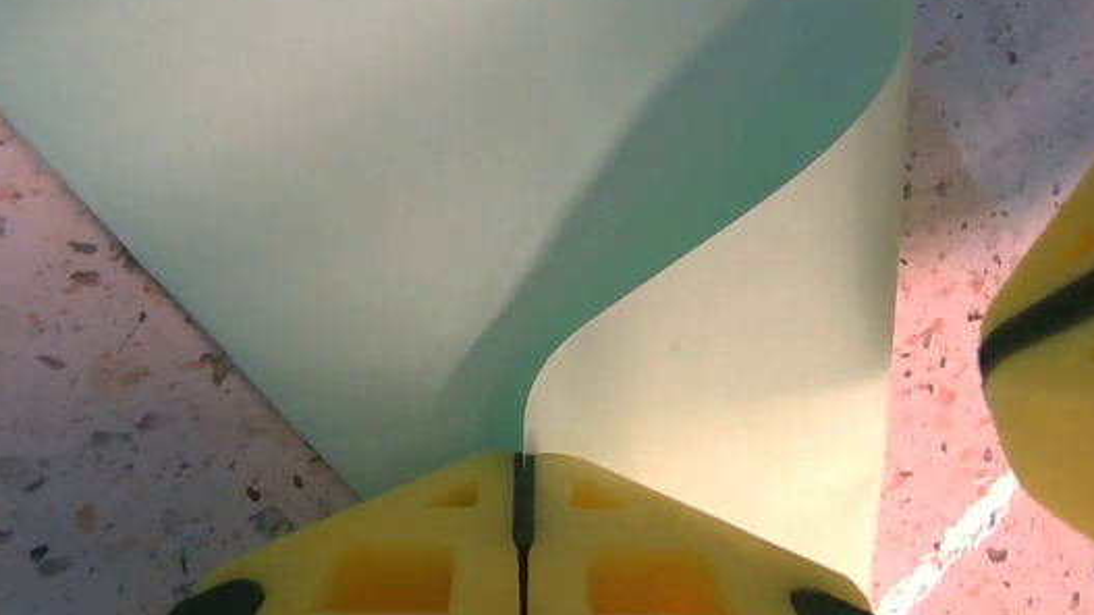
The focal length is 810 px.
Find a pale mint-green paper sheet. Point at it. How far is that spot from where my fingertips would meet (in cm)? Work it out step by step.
Where the fingertips would meet: at (525, 497), depth ≈ 9.3 cm
Pale mint-green paper sheet: at (428, 19), depth ≈ 9.6 cm
Forward = object depth - fingertip depth = 9.6 - 9.3 = 0.3 cm
Right of the fingertips ≈ -1.1 cm
Down from the fingertips ≈ -5.6 cm
Straight-line distance = √(forward² + right² + down²) = √(0.3² + (-1.1)² + (-5.6)²) = 5.7 cm
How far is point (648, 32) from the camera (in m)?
0.105
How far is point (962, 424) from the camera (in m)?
0.120
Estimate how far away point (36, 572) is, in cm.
8.0
